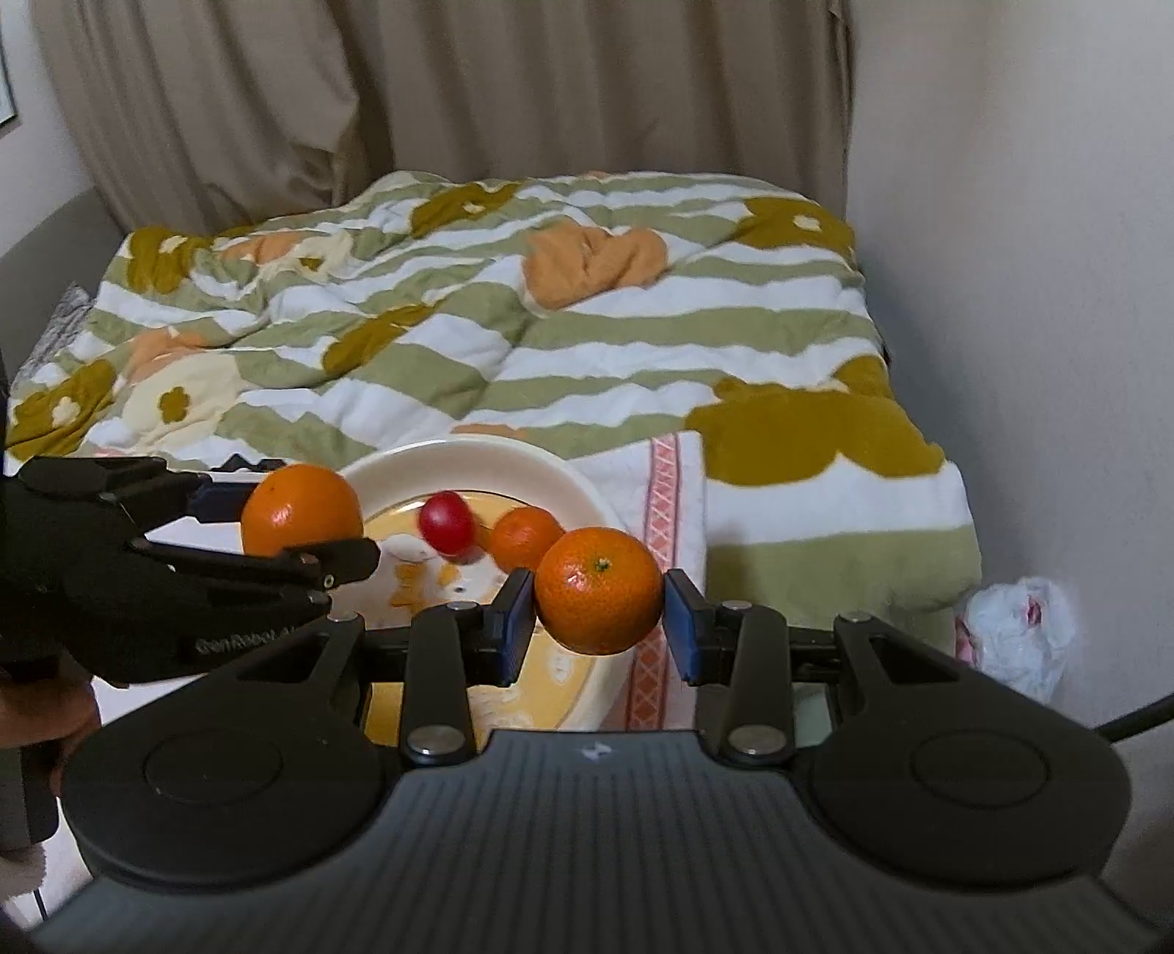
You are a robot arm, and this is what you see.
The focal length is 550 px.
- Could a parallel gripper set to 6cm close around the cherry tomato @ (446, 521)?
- Yes
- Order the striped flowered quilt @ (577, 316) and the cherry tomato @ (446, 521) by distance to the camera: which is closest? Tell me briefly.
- The cherry tomato, it seems.
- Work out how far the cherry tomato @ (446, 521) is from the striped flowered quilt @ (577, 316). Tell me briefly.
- It comes to 54cm.
